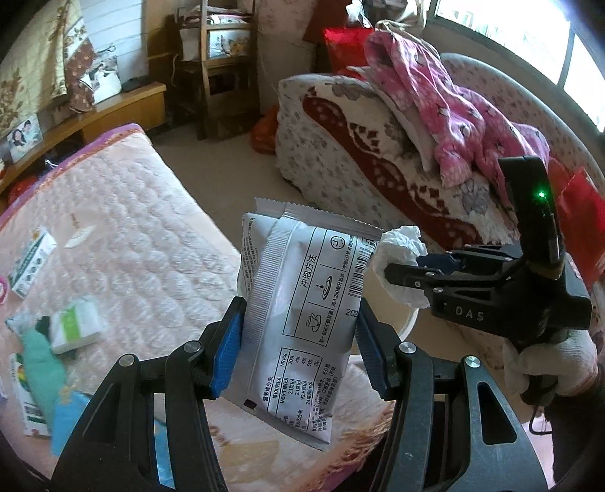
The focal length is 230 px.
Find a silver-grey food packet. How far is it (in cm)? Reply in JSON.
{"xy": [299, 303], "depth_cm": 10.2}
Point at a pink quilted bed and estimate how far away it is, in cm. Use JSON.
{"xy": [132, 212], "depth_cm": 28.7}
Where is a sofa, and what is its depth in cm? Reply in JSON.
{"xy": [359, 151], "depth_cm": 61.2}
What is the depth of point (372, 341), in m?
0.081
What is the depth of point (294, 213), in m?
0.123
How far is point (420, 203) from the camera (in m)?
0.537
